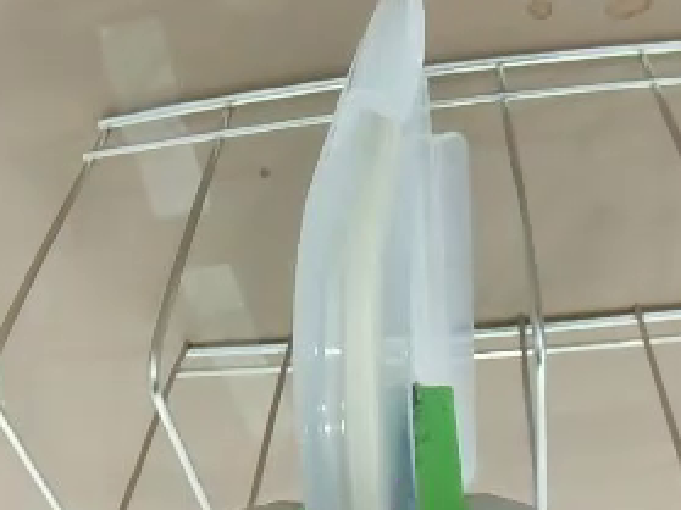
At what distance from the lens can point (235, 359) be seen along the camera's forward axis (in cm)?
29.5

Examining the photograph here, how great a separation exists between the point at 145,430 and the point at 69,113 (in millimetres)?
132

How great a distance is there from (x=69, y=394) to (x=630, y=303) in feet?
0.656

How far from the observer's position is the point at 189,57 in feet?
0.758

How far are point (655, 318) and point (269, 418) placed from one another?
136 millimetres

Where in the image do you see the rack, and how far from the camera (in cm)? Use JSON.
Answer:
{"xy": [660, 320], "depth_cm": 27.0}

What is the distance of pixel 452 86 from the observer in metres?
0.228

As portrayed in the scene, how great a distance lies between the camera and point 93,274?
28.0 centimetres

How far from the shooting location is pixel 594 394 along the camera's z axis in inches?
11.50

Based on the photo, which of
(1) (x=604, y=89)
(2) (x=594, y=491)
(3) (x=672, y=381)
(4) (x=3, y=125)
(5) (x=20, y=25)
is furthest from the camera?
(2) (x=594, y=491)

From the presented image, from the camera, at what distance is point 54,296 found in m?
0.287

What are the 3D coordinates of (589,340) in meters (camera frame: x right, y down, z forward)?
(0.079, 0.027, 0.277)

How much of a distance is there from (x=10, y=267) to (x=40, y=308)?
0.061 feet

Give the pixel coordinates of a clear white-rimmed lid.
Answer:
(369, 272)

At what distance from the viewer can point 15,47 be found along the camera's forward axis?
234 millimetres

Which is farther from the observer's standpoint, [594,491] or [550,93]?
[594,491]

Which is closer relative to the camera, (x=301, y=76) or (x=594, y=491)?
(x=301, y=76)

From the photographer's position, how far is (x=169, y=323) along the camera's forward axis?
289mm

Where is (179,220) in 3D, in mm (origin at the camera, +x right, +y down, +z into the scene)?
(-48, -10, 264)
